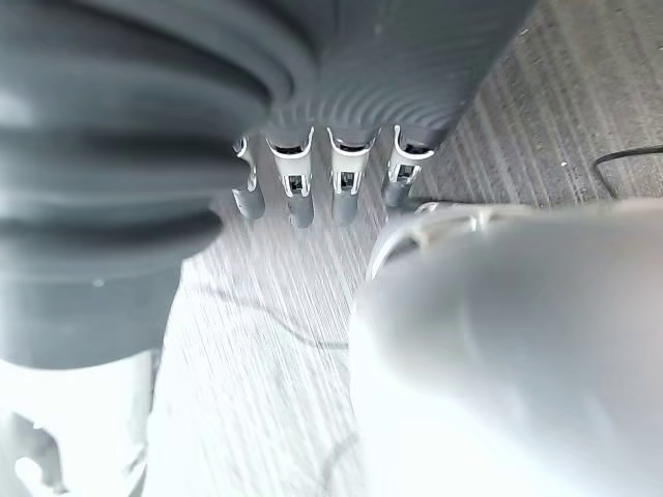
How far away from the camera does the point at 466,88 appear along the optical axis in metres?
0.067

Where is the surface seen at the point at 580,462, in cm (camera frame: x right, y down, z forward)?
(8.1, 6.0, 10.0)

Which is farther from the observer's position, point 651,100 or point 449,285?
point 651,100

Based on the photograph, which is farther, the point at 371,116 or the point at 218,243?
the point at 218,243

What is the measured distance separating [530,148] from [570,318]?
1.767 ft

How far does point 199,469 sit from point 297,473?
0.938 ft

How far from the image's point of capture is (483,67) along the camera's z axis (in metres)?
0.063

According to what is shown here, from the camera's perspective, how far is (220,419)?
32.59 inches

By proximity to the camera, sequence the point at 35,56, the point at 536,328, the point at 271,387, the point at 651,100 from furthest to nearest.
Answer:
the point at 271,387
the point at 651,100
the point at 536,328
the point at 35,56

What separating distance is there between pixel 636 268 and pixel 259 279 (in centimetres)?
67.3

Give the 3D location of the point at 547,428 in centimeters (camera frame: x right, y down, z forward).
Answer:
(7.7, 5.4, 11.0)

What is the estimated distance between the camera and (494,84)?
22.02 inches

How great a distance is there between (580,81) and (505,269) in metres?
0.606

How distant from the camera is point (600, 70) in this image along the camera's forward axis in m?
0.511

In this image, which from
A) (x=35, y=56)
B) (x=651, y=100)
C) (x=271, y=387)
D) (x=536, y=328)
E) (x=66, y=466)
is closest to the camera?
(x=35, y=56)

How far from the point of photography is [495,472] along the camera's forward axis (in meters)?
0.116

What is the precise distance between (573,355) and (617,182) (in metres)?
0.581

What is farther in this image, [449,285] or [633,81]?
[633,81]

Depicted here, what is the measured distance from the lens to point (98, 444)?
4.10 inches

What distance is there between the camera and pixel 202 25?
1.59 inches

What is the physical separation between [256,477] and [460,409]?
0.840 m

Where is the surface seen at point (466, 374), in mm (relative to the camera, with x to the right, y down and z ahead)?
(65, 47, 141)

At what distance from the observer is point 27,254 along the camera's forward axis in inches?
1.66
